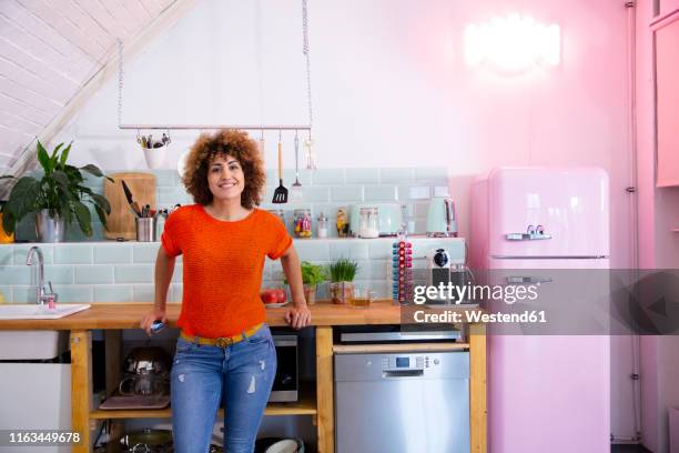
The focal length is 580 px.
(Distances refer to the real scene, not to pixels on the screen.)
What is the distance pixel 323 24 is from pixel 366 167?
845mm

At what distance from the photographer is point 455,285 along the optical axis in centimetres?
279

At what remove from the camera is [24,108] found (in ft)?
9.55

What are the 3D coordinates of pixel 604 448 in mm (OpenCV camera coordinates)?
(1234, 1032, 2699)

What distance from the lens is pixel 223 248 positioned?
210cm

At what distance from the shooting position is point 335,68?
130 inches

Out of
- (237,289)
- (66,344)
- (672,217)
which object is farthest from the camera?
(672,217)

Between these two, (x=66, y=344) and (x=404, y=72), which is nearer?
(x=66, y=344)

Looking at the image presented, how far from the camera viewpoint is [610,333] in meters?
3.32

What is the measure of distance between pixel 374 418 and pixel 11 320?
1.65 meters

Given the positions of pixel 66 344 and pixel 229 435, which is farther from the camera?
pixel 66 344

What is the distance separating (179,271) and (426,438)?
1.48 m

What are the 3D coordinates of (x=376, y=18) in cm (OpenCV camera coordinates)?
(21, -119, 330)

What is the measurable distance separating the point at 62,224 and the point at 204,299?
145cm

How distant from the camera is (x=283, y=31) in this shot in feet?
10.8

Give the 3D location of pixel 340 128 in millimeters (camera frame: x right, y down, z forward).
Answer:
(3, -559, 3295)

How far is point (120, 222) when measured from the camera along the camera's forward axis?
3.17 meters

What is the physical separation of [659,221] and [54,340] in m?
3.08

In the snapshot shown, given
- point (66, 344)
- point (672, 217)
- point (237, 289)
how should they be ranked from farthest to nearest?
point (672, 217), point (66, 344), point (237, 289)

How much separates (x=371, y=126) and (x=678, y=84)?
1.58 meters

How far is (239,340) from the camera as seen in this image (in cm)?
209

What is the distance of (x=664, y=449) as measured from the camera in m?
3.10
